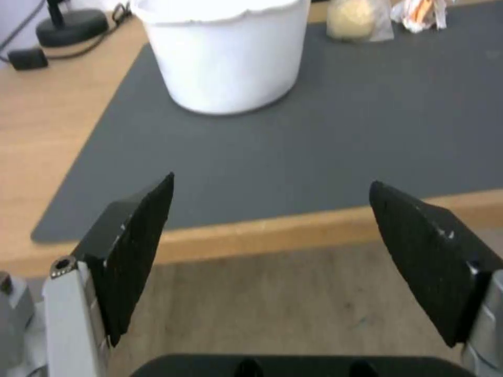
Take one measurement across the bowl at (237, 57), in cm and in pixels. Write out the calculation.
Real size ≈ 17.7 cm
Opposite edges: (155, 57), (301, 57)
Size in pixels = 301 − 155 = 146 px
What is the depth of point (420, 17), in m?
0.43
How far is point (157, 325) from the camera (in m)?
1.02
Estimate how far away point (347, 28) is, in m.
0.41
